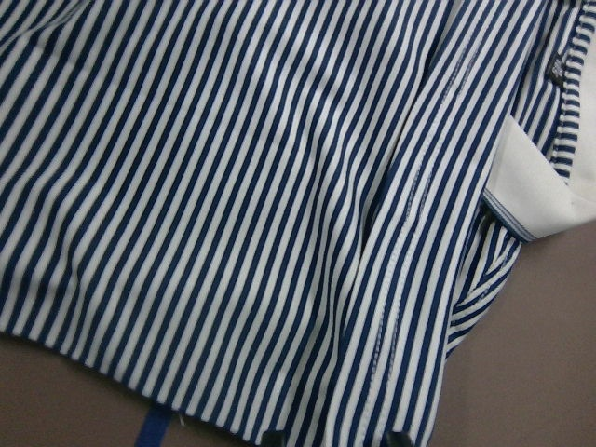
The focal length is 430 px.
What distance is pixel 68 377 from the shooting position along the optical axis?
185 mm

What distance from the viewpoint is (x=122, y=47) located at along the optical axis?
195 mm

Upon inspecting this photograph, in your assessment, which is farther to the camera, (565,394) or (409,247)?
(565,394)

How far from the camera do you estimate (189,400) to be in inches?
7.26

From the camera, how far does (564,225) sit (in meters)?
0.213

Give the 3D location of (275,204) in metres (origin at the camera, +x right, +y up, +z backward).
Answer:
(-0.011, 0.008, -0.202)

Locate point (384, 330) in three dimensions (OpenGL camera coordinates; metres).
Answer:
(0.035, -0.045, -0.180)

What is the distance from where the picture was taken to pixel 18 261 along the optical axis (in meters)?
0.182

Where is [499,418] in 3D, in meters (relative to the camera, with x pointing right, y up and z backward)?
(0.097, -0.095, -0.208)

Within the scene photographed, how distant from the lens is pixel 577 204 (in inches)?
8.39

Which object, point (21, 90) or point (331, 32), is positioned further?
point (331, 32)

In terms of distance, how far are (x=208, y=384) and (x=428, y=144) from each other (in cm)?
14.8

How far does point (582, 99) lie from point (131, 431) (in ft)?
0.921

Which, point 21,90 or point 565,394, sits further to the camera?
point 565,394

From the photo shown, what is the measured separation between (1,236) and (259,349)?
119 mm

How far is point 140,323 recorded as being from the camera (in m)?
0.184

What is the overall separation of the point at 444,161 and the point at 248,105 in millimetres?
96

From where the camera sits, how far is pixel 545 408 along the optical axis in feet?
0.702

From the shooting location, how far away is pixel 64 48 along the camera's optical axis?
191 mm

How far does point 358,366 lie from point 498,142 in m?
0.128

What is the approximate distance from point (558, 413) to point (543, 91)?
0.551 feet
